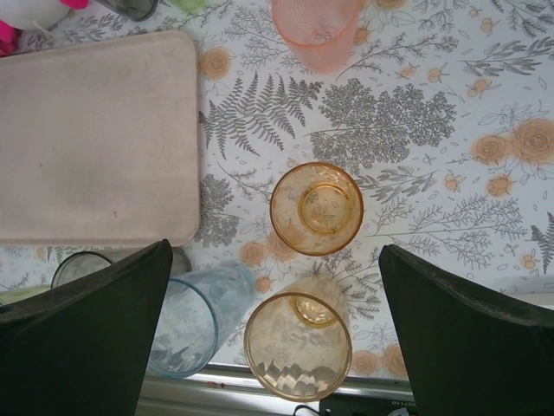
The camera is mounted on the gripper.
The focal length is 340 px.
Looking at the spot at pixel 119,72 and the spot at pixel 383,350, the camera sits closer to the spot at pixel 383,350.
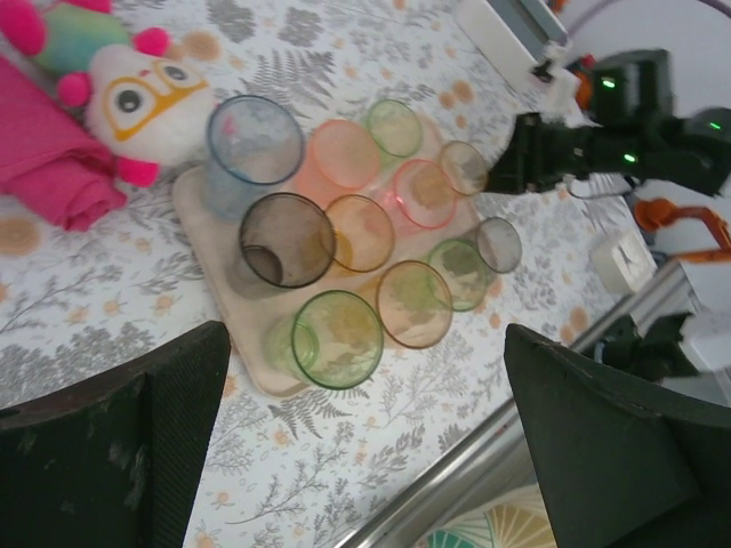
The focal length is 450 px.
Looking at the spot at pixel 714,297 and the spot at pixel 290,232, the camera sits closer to the spot at pixel 290,232.
